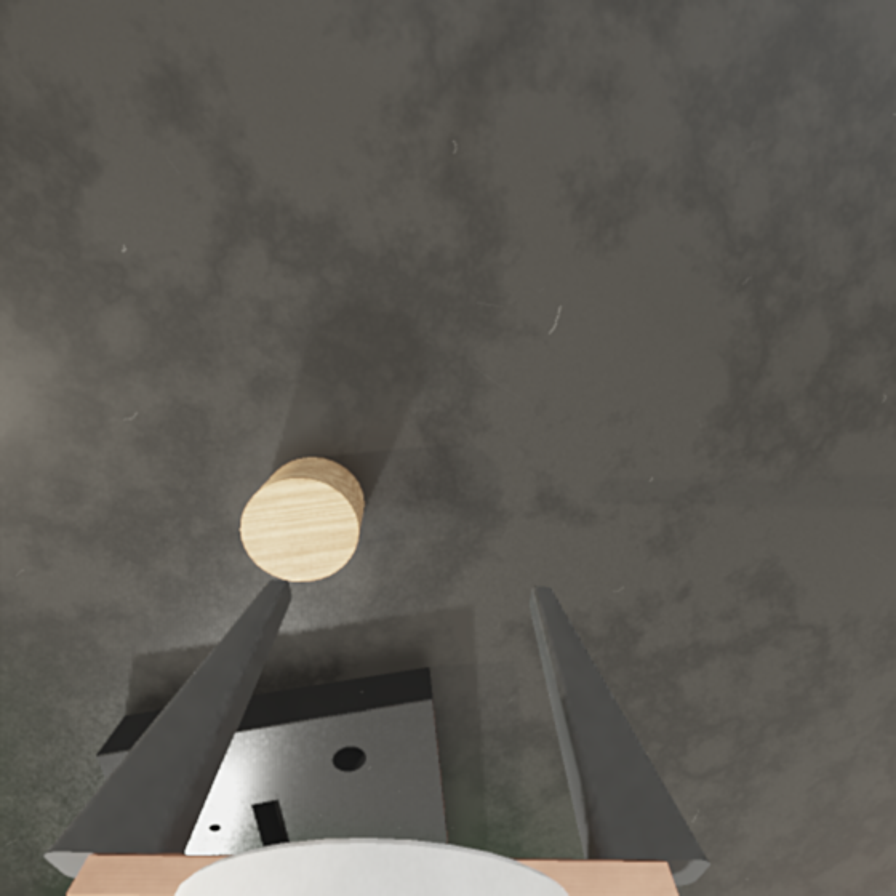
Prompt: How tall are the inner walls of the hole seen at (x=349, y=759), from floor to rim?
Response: About 1.2 cm

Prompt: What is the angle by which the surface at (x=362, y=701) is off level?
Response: About 90 degrees

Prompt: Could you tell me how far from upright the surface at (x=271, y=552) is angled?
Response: About 90 degrees

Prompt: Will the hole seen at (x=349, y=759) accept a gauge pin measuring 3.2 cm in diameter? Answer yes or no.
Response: No

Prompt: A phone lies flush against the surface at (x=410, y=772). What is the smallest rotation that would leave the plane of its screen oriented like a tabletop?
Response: About 0 degrees

